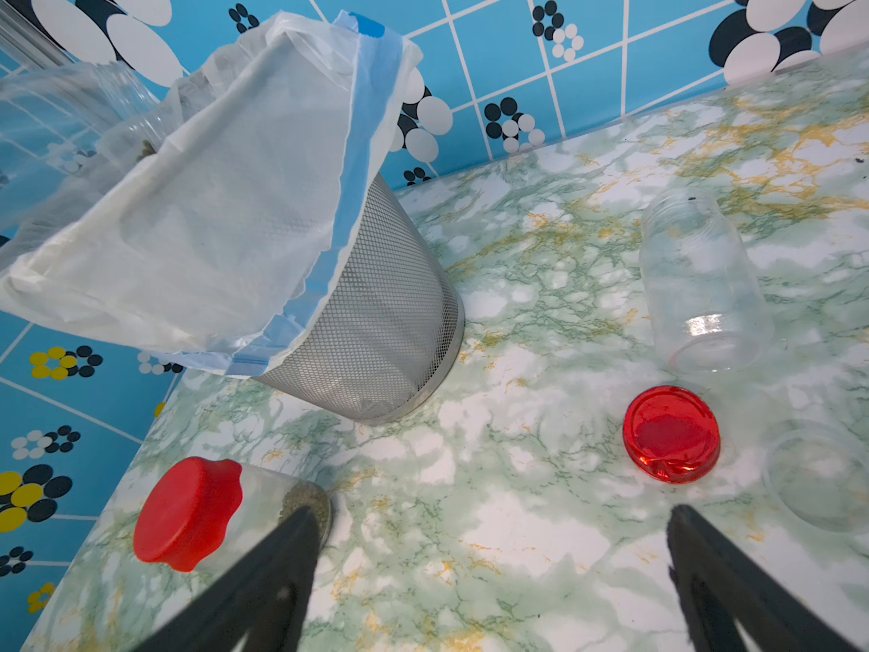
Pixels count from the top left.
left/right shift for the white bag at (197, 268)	15.1 cm to the left.
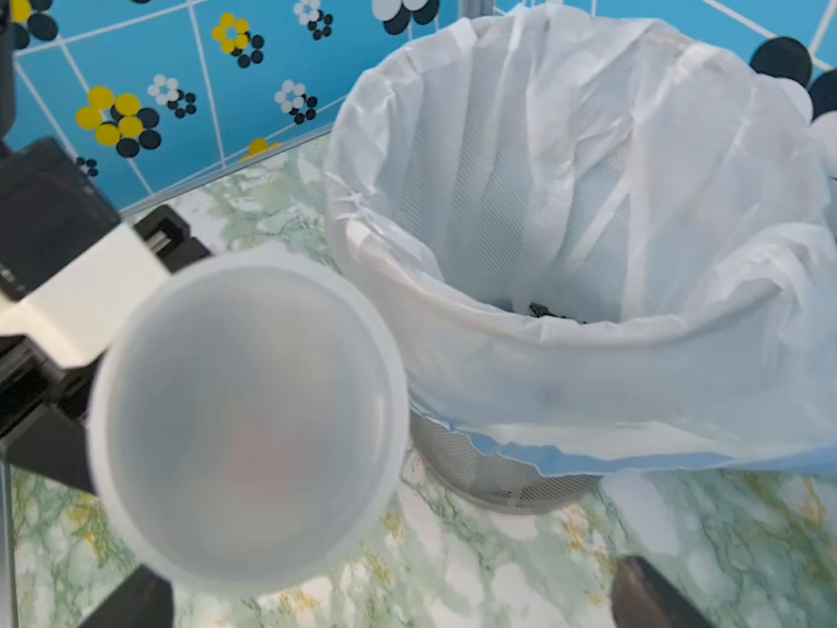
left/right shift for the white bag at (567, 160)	13.0 cm to the right.
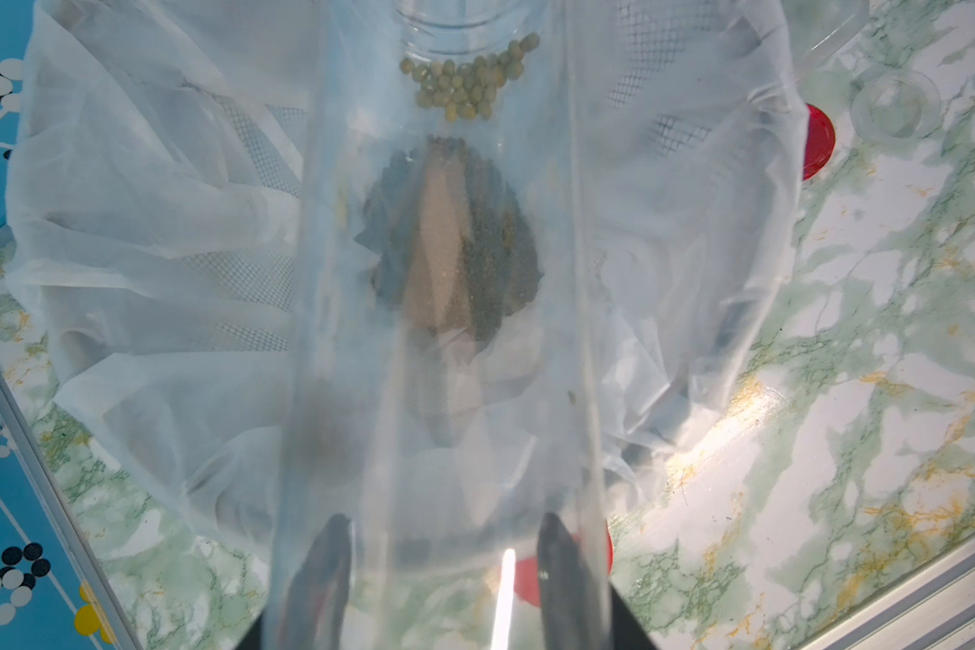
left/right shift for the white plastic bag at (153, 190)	11.4 cm to the left.
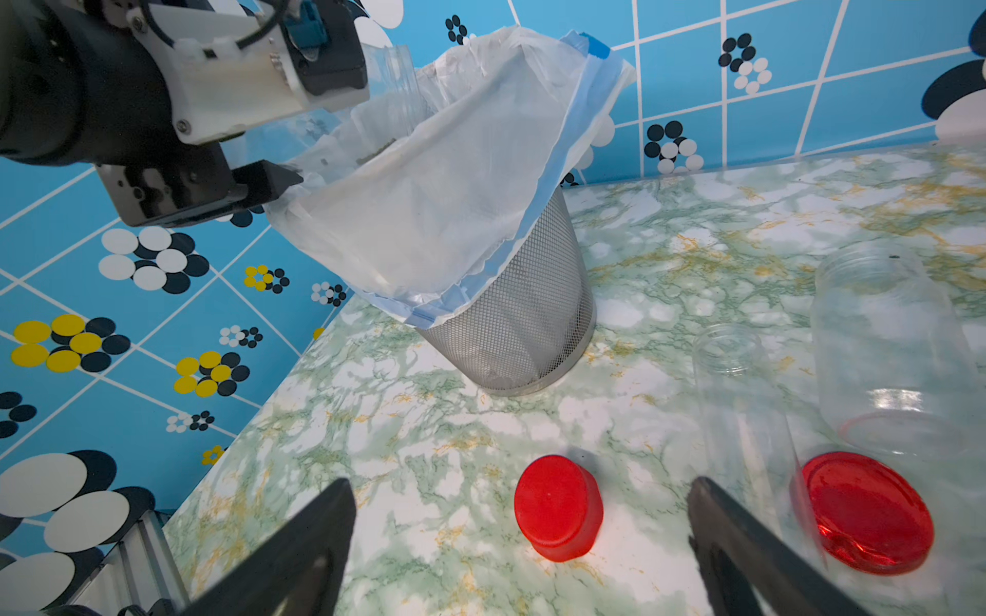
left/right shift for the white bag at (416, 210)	5.8 cm to the left.
